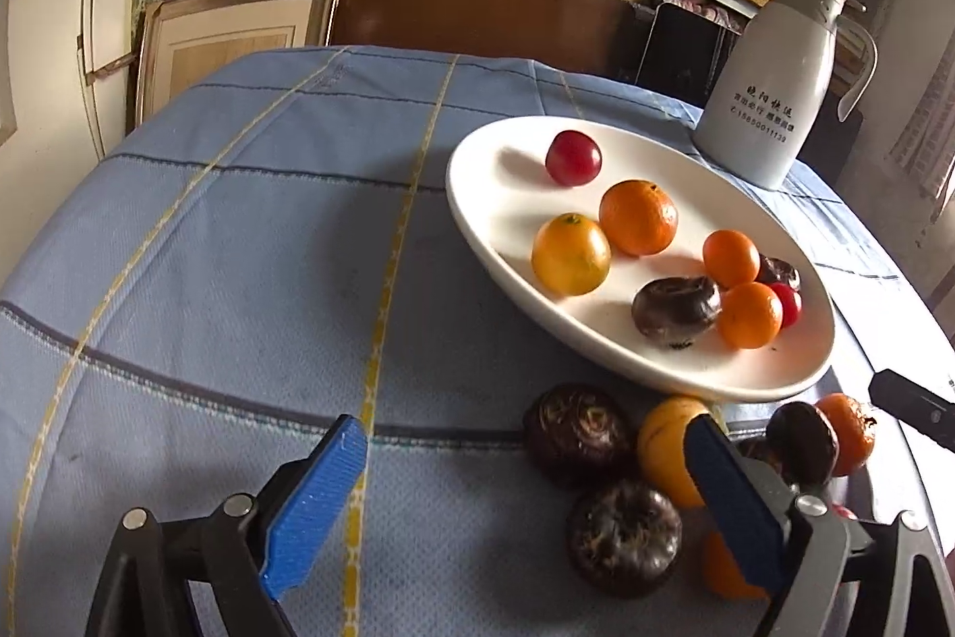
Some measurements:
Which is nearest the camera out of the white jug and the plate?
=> the plate
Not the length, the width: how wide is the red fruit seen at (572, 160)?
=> about 0.037 m
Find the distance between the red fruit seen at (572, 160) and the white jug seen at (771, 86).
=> about 0.325 m
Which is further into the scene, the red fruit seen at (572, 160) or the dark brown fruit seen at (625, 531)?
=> the red fruit
